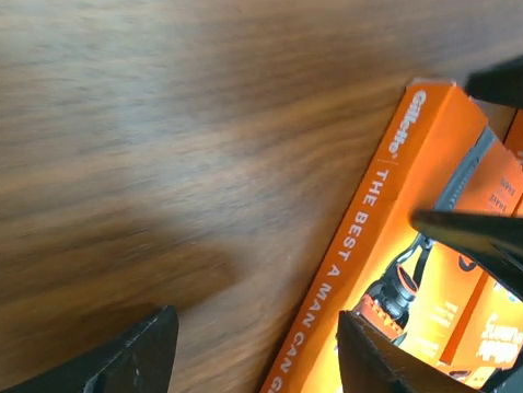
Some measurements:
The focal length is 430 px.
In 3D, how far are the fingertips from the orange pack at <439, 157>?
Approx. 10.6 cm

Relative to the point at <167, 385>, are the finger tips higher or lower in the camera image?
Higher

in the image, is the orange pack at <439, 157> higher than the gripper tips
Yes

